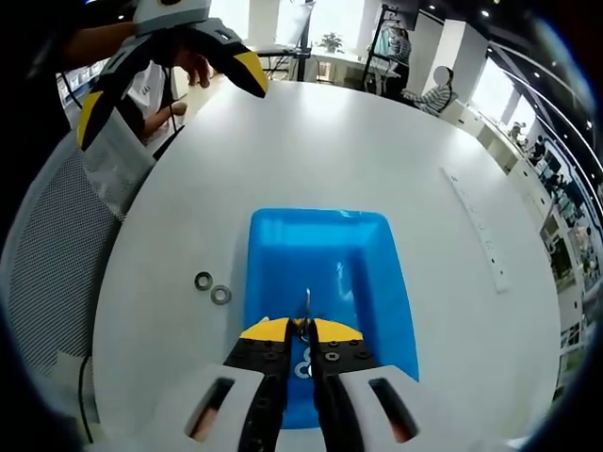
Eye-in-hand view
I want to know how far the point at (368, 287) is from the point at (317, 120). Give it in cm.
about 35.9 centimetres
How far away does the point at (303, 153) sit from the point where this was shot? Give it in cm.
about 30.3 centimetres
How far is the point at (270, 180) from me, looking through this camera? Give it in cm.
about 26.0 centimetres
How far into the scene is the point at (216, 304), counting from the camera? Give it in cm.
about 16.4 centimetres
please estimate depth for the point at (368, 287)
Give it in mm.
about 184 millimetres
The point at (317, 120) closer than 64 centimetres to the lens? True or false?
true
